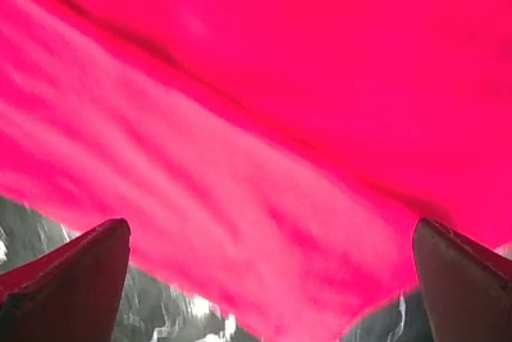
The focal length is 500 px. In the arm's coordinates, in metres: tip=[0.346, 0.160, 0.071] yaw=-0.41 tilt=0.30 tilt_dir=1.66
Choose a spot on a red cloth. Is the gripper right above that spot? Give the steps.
Red cloth: pixel (277, 57)
Where the gripper would land: (294, 123)
Error right in the image ≈ -0.006 m
Error up in the image ≈ 0.029 m
Image right, in the arm's axes = (cos(yaw), sin(yaw)) = (cos(-0.41), sin(-0.41)) = (0.917, -0.399)
Image up, in the arm's axes = (-sin(yaw), cos(yaw)) = (0.399, 0.917)
Move = error right * image right + error up * image up = -0.006 * (0.917, -0.399) + 0.029 * (0.399, 0.917) = (0.006, 0.029) m
Goal = tip + move = (0.346, 0.160) + (0.006, 0.029) = (0.352, 0.189) m
Distance to move = sqrt(0.006^2 + 0.029^2) = 0.030 m
Lined up (within 0.02 m)? 0.030 >= 0.02, so no
